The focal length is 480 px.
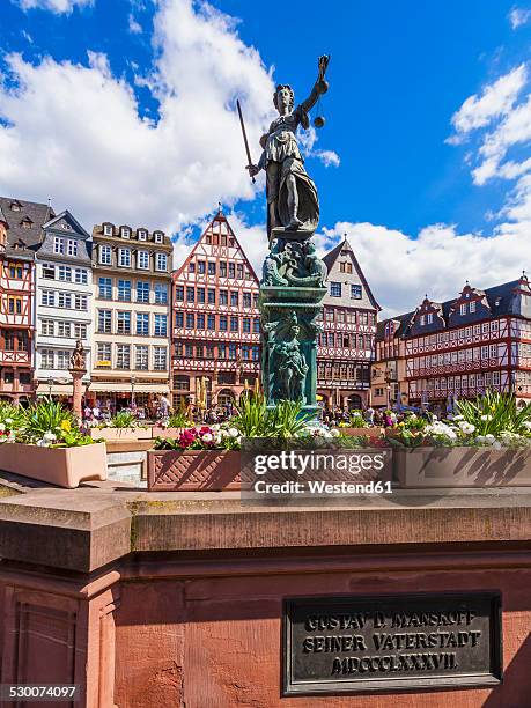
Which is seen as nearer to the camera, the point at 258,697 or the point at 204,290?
the point at 258,697

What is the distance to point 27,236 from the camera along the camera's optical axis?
1683 inches

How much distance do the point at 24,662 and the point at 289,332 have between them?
17.7 ft

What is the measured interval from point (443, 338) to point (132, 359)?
33666 mm

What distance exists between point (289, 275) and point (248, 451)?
4.60 meters

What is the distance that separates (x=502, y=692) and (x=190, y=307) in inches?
1716

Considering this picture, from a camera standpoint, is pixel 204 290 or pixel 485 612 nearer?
pixel 485 612

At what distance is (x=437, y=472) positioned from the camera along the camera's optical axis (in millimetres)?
3576

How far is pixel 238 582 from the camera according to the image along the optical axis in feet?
10.3

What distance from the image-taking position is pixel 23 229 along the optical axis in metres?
43.0

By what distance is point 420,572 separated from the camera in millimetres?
3262

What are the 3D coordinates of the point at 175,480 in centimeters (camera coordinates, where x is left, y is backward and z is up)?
(67, -352, -93)

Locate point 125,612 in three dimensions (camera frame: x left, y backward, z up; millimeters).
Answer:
(890, -3029, -1644)

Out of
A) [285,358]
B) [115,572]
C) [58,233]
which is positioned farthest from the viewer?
[58,233]

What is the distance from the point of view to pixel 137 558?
10.0 ft

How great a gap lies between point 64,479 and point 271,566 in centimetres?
186

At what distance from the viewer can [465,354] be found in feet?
165

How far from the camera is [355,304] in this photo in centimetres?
4928

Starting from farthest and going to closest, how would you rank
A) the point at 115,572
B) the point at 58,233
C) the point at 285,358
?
the point at 58,233 > the point at 285,358 > the point at 115,572

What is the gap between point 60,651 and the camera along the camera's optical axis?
9.43ft

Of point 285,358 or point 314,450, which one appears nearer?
point 314,450

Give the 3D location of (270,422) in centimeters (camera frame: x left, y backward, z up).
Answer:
(-4, -395, -57)

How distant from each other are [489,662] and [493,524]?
998mm
